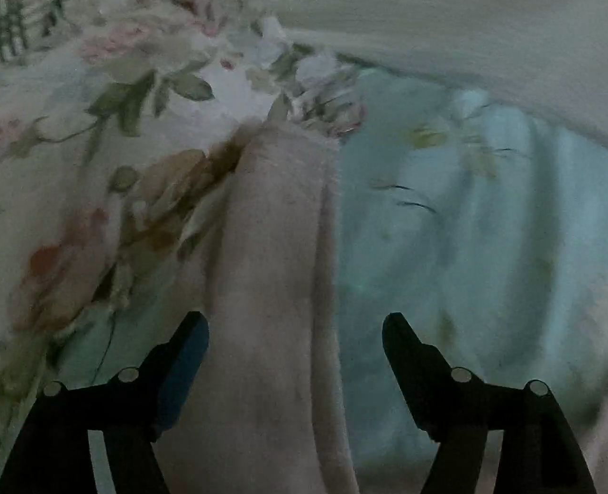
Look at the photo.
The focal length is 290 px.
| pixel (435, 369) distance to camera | 3 in |
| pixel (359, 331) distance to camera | 6 in |
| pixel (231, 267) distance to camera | 5 in |
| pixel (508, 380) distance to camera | 5 in |
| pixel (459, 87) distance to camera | 8 in |
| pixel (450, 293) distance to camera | 6 in |
